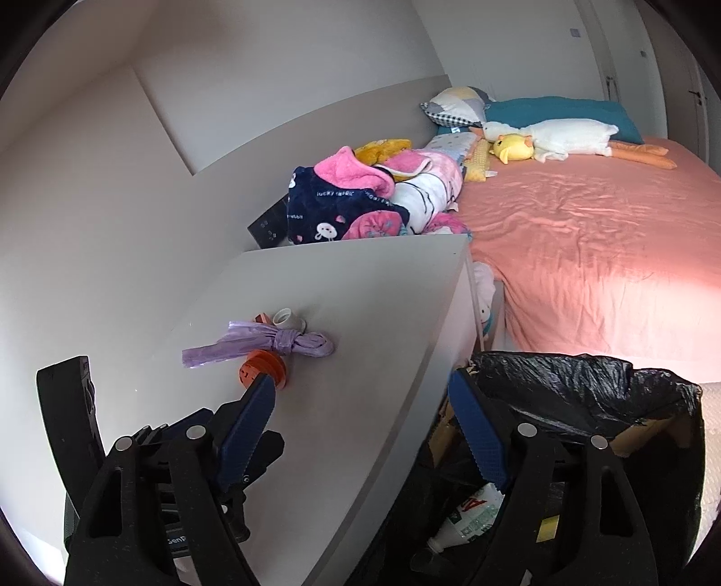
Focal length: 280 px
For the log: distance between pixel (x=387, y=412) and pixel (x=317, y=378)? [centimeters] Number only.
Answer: 7.8
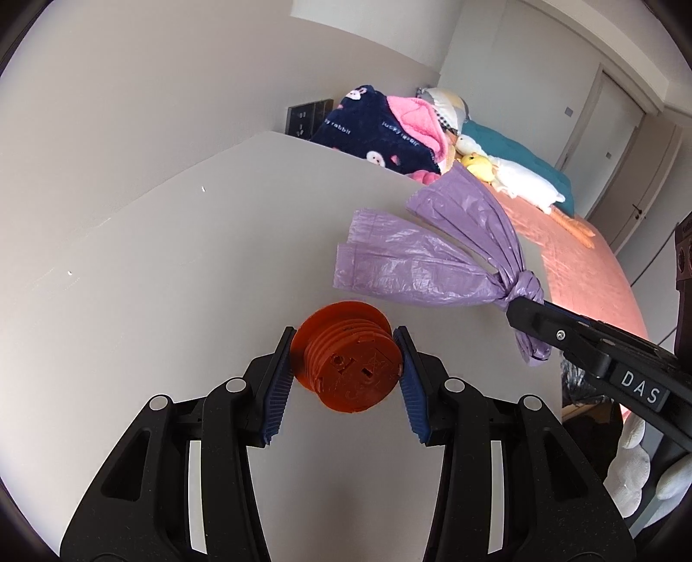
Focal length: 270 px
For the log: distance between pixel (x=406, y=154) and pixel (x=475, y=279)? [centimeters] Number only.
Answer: 42.5
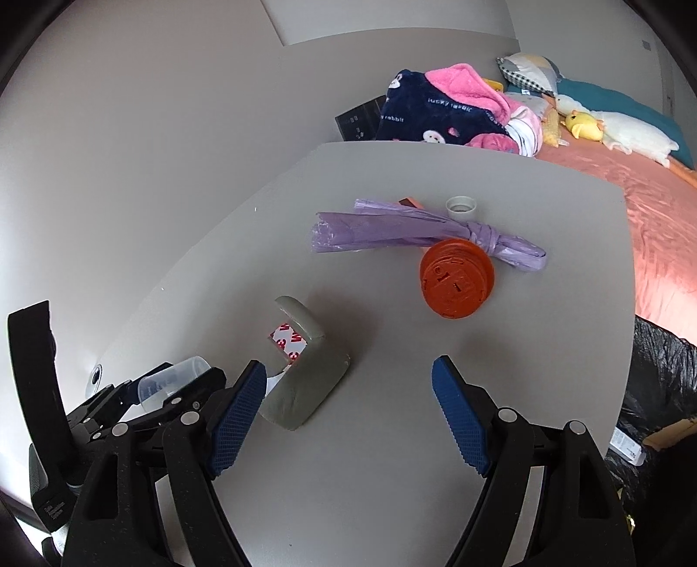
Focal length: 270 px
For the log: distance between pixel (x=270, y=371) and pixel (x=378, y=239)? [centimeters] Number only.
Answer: 11.5
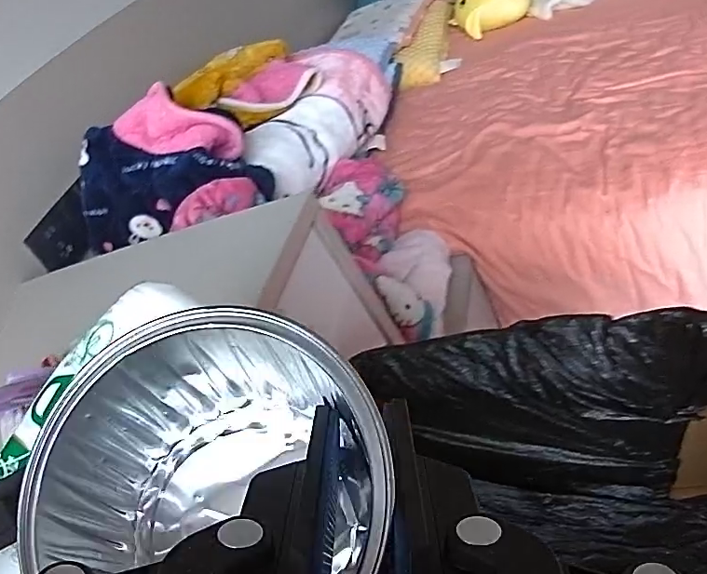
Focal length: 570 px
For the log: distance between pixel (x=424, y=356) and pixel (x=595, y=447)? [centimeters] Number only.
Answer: 15.6
